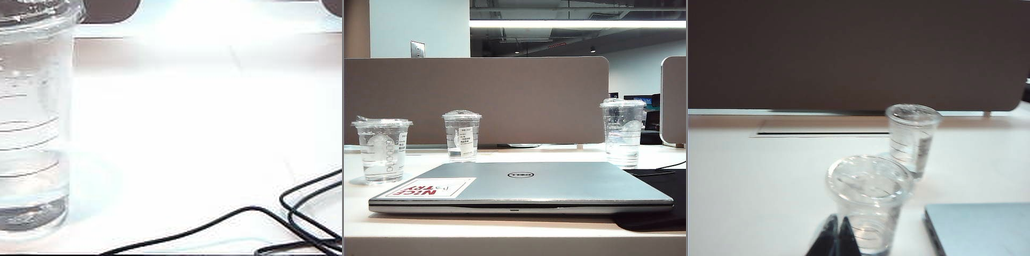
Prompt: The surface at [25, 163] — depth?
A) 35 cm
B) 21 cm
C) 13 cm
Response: A

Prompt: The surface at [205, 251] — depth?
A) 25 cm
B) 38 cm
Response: B

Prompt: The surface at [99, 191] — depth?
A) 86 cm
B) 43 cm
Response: B

